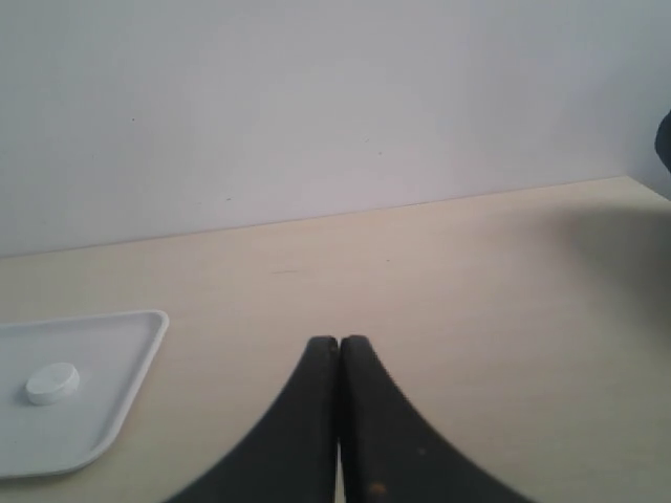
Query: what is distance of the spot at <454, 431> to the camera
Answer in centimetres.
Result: 36.1 centimetres
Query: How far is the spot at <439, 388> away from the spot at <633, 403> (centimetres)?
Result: 13.4 centimetres
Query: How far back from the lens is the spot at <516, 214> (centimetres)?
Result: 65.2 centimetres
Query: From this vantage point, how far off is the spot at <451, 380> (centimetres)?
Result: 40.5 centimetres
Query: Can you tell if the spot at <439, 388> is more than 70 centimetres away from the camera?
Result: Nope
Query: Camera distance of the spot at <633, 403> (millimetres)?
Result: 368 millimetres
